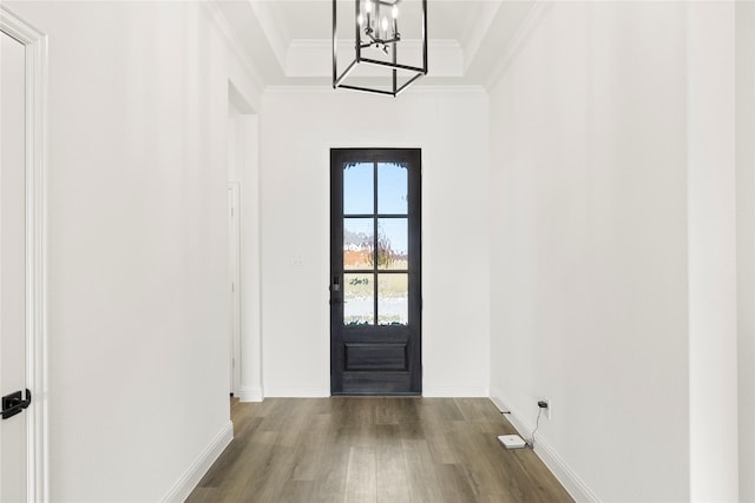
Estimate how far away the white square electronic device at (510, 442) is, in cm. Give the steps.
Edge pixels: (500, 442), (526, 441)
True size ≈ 17.0 cm
Size in pixels = √((526 - 500)² + (442 - 441)²) = 26 px
Focal length ≈ 490 px
Distance = focal length × true size / size in pixels = 490 × 17.0 / 26 = 320.4 cm
